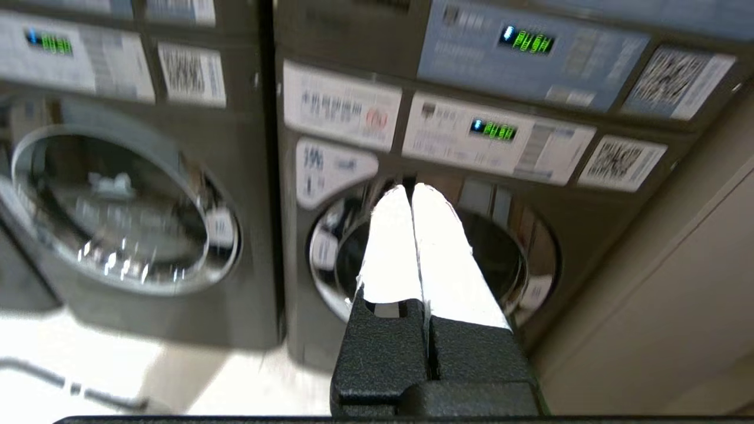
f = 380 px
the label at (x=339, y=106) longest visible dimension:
189 mm
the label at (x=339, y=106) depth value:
615 mm
